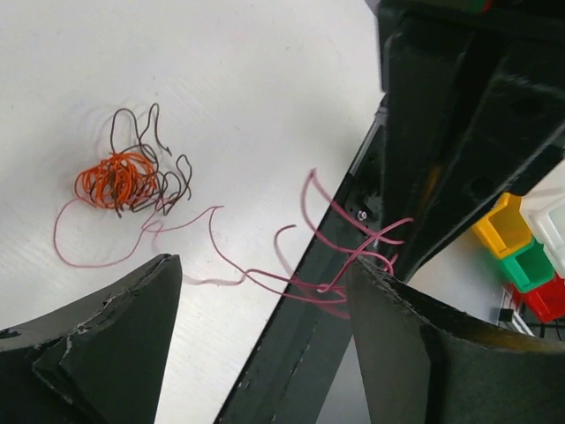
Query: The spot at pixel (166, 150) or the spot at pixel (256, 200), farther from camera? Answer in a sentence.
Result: In terms of distance to the camera, between the spot at pixel (166, 150) and the spot at pixel (256, 200) the larger belongs to the spot at pixel (256, 200).
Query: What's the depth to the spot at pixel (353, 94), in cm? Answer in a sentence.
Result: Measured from the camera, the spot at pixel (353, 94) is 60.1 cm away.
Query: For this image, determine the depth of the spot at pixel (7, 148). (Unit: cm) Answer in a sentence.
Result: From the viewpoint of this photo, the spot at pixel (7, 148) is 30.8 cm away.
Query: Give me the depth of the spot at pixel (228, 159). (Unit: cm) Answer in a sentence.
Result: The camera sees the spot at pixel (228, 159) at a depth of 44.3 cm.
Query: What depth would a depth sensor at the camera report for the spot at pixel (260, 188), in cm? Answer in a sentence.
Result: The spot at pixel (260, 188) lies at roughly 46.8 cm from the camera.
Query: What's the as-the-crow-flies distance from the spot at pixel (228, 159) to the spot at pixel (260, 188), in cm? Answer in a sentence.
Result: Going straight from the spot at pixel (228, 159) to the spot at pixel (260, 188) covers 5.5 cm.
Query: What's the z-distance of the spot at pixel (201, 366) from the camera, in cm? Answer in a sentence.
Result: From the viewpoint of this photo, the spot at pixel (201, 366) is 39.2 cm away.
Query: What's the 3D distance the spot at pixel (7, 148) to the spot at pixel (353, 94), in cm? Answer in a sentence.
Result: The distance of the spot at pixel (7, 148) from the spot at pixel (353, 94) is about 46.7 cm.
